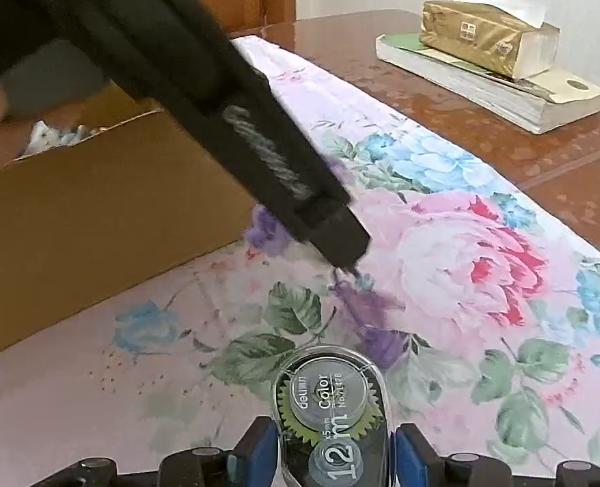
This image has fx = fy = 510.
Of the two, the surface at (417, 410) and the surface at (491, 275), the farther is the surface at (491, 275).
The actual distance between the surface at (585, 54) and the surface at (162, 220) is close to 1292 millimeters.
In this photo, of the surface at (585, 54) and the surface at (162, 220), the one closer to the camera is the surface at (162, 220).
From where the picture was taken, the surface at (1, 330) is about 248 millimeters away.
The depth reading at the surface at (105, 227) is 255 millimeters.
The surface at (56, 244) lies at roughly 241 millimeters from the camera.
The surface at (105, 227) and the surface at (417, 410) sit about 182 millimeters from each other.
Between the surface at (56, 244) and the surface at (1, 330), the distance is 63 millimeters.
